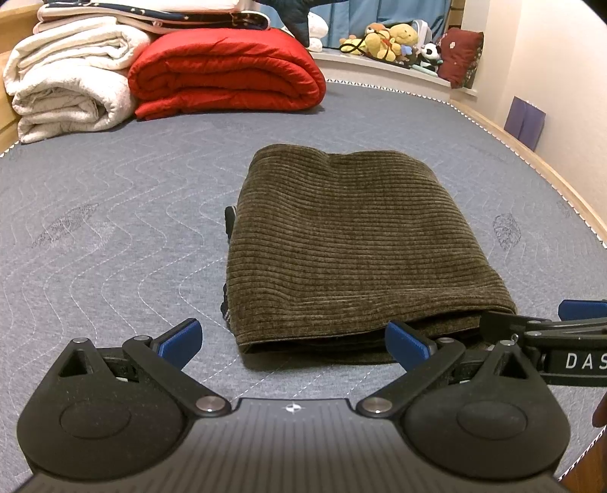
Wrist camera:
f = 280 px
In the actual world, the surface at column 135, row 59 is how far from the olive-brown corduroy pants near column 349, row 242? A rough figure will do.
33 inches.
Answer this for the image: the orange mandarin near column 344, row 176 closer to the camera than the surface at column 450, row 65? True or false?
No orange mandarin in this image.
Point to a grey quilted mattress, then give the depth in inches.
column 113, row 227, 14 inches
